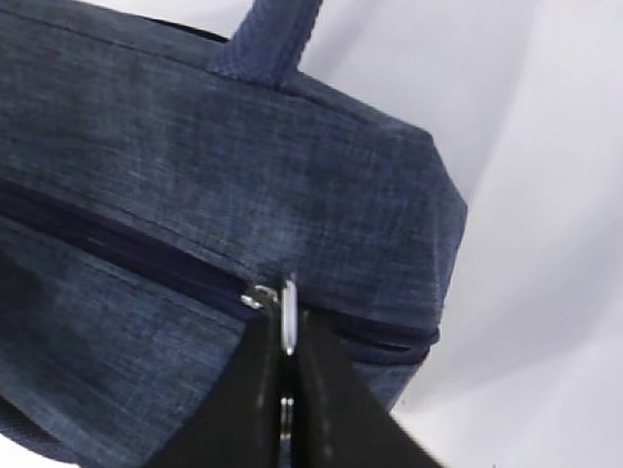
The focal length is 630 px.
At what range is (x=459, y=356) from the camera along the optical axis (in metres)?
0.331

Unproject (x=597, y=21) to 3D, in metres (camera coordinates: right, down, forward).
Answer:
(0.141, -0.105, 0.317)

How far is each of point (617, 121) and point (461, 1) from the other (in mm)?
97

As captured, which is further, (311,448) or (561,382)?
(561,382)

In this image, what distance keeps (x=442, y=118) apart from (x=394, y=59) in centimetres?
3.9

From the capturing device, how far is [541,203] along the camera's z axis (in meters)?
0.325

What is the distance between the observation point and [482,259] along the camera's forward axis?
1.080 ft

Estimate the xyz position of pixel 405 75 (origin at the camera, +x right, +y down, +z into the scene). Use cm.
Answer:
(4.8, -8.2, 32.6)

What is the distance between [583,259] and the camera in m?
0.325

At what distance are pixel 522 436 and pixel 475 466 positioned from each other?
0.028m

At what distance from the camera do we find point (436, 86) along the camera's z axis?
0.324 meters

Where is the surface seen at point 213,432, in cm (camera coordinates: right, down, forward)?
(-1.2, 2.5, 7.9)

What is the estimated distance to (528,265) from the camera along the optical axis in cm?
32.8

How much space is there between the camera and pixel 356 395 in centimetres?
8.8

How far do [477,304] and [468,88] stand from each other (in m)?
0.111

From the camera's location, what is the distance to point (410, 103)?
12.83 inches

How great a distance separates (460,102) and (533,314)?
0.375ft

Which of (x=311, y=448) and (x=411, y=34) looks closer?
(x=311, y=448)

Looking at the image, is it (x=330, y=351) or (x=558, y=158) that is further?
(x=558, y=158)

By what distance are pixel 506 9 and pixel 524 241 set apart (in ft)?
0.384

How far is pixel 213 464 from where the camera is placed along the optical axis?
7.2 centimetres
